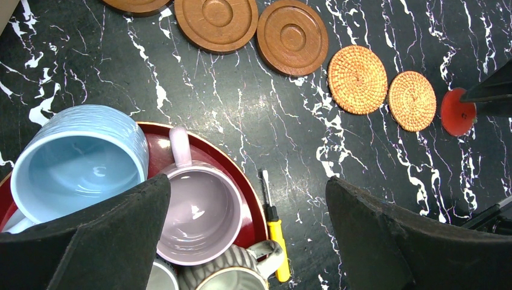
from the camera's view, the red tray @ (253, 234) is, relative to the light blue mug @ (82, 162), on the right.
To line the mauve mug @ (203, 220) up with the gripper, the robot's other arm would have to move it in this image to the right.
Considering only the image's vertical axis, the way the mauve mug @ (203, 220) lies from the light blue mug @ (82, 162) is down.
